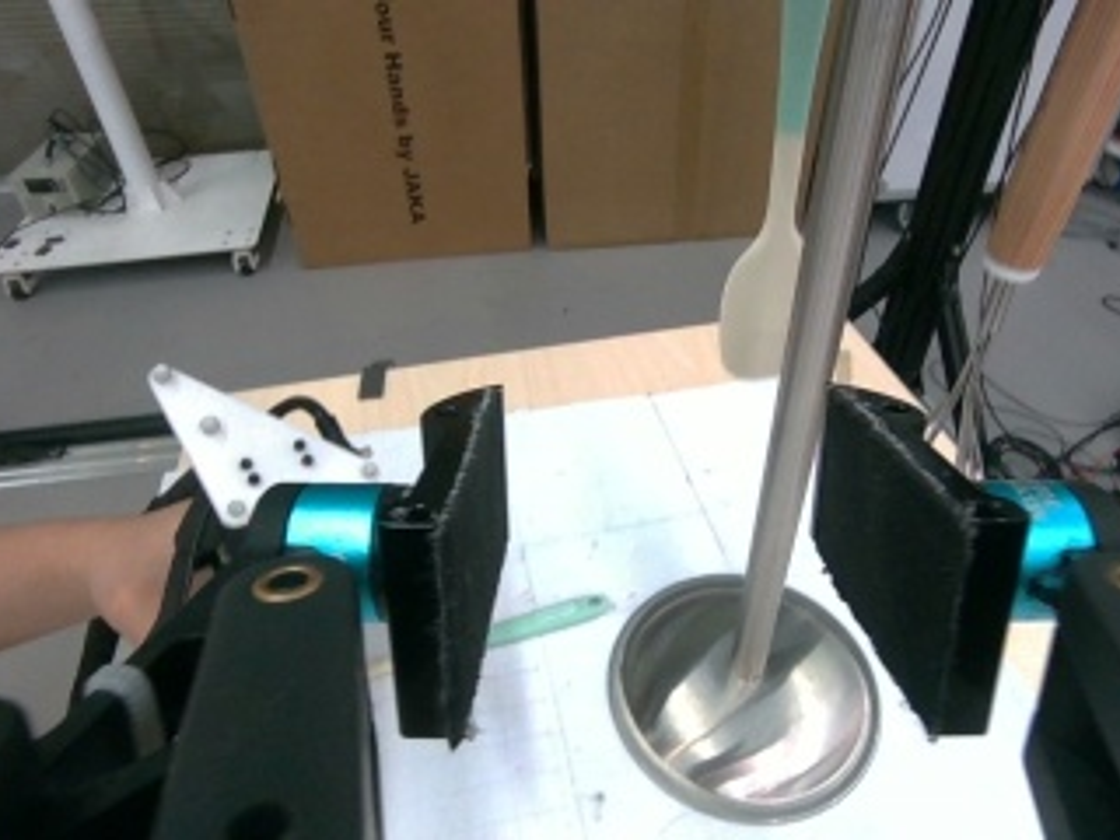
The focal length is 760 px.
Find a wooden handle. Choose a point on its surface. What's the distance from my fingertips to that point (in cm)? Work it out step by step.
Where the fingertips would meet: at (645, 462), depth ≈ 11.2 cm
Wooden handle: at (1034, 211), depth ≈ 22.1 cm
Ahead = object depth - fingertip depth = 22.1 - 11.2 = 10.9 cm
Right of the fingertips ≈ 12.2 cm
Down from the fingertips ≈ -6.7 cm
Distance = sqrt(ahead^2 + right^2 + down^2) = sqrt(10.9^2 + 12.2^2 + (-6.7)^2) = 17.7 cm
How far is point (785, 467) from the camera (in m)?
0.310
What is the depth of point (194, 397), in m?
0.292
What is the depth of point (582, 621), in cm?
45.6
